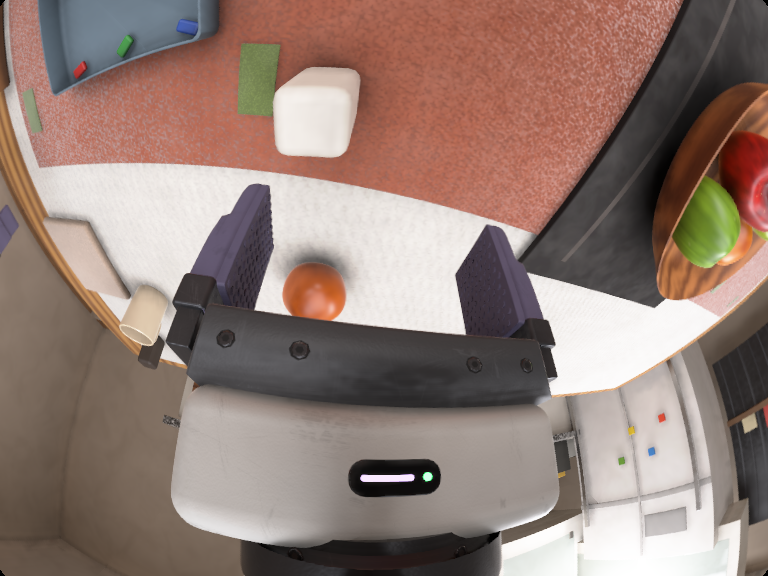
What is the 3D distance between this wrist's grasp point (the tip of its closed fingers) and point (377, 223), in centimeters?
21.3

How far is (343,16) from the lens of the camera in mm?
150

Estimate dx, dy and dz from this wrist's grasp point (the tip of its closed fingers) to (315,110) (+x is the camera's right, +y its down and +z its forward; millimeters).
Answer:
(-36, -79, 14)

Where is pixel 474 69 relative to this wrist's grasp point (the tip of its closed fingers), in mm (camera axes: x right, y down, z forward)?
(81, -160, 56)

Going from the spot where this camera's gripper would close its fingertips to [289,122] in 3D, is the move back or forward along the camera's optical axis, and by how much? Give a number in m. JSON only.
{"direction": "forward", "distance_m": 0.018}

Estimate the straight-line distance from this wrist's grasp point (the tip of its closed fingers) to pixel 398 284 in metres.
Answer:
0.302

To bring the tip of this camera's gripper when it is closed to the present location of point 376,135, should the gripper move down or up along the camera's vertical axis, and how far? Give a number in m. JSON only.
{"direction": "up", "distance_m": 0.117}

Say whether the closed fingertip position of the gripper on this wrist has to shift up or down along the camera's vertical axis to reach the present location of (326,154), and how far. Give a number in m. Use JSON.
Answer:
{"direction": "up", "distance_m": 0.061}

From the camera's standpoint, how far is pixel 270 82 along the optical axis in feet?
0.624

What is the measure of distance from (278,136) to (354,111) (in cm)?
6.1

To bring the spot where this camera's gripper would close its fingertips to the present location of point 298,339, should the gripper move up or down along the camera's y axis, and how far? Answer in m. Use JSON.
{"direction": "down", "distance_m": 0.037}

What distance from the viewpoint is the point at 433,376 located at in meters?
0.065

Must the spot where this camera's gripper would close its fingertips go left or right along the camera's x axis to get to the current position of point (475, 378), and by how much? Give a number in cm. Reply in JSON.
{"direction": "right", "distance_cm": 2.7}

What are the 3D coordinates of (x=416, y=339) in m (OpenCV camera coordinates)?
(0.008, 0.013, 0.070)

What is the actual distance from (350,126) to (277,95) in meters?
0.051

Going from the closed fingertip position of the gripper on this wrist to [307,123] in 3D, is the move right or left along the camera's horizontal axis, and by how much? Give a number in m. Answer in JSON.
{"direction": "left", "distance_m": 0.042}

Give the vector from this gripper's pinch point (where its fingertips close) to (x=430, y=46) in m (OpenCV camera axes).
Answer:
(0.042, -0.170, 0.043)

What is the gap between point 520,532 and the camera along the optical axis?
1.392 meters

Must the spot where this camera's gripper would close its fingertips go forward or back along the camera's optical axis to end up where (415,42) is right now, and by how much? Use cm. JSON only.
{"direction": "forward", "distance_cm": 4.1}

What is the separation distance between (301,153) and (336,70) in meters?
0.080
